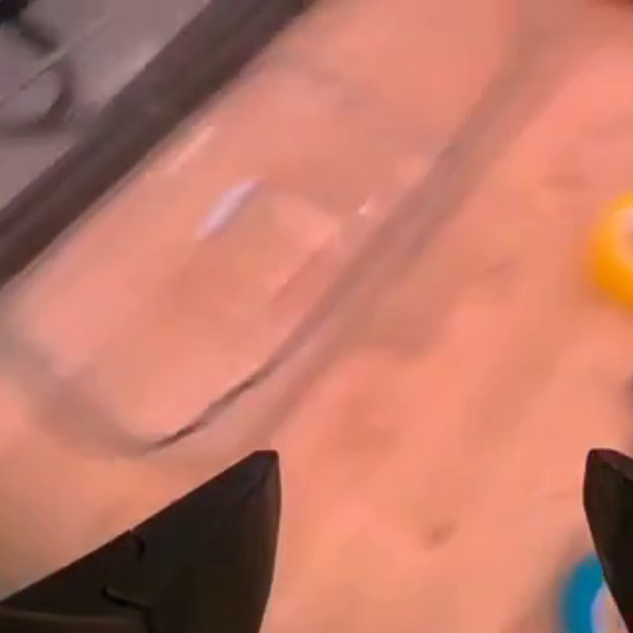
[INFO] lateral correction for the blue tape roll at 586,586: 3.2 inches to the right
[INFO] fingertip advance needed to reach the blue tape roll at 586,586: 5.0 inches
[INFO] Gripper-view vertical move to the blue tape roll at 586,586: Down
